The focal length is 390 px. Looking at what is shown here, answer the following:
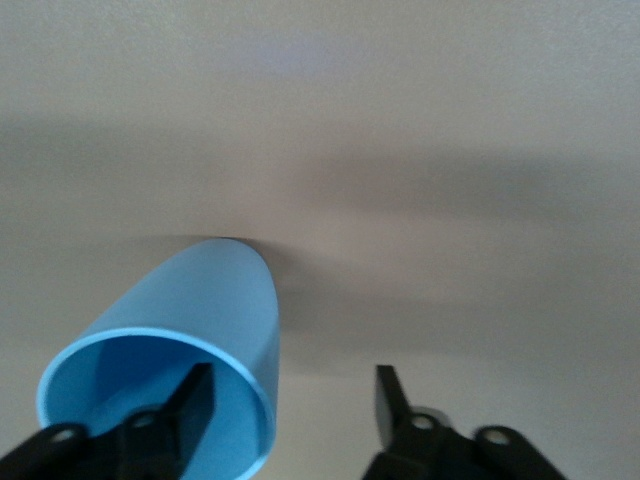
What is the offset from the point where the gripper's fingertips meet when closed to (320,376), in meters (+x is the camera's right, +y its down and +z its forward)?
(0.009, 0.028, 0.088)

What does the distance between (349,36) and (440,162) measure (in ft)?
0.245

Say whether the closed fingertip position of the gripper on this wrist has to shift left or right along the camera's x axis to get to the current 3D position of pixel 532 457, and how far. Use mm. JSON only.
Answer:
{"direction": "right", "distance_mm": 63}

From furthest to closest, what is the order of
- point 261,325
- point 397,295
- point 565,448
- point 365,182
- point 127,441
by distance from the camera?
point 565,448, point 397,295, point 365,182, point 261,325, point 127,441

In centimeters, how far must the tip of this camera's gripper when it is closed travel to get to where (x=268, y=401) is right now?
3.6

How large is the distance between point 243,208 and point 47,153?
10.5 cm

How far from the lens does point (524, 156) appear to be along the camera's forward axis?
0.640 ft

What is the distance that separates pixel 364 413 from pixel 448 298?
102 millimetres

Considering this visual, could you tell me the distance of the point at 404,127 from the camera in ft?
0.627

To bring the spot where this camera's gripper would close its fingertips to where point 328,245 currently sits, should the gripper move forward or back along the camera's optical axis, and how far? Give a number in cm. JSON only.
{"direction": "forward", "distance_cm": 5.2}

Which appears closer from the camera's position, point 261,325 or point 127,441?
point 127,441

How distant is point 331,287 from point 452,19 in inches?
5.81

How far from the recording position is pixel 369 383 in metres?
0.253

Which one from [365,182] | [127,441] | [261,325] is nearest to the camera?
[127,441]

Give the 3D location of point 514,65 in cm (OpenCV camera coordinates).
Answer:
(9.0, -8.2, 17.9)

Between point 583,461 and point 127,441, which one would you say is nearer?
point 127,441

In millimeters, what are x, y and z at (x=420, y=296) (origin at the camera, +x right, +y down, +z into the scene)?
(58, 32, 227)

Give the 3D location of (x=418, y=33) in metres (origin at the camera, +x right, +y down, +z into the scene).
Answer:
(0.044, -0.095, 0.175)

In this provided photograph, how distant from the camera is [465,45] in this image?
17.6 centimetres

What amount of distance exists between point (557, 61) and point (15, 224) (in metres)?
0.294

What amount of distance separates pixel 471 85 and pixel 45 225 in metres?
0.238

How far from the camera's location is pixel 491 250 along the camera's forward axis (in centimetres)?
21.5

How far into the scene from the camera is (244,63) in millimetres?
181

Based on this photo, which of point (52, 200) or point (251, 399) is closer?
point (251, 399)

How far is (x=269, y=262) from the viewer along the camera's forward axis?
221 millimetres

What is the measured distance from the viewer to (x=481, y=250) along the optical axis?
0.215m

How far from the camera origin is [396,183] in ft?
0.663
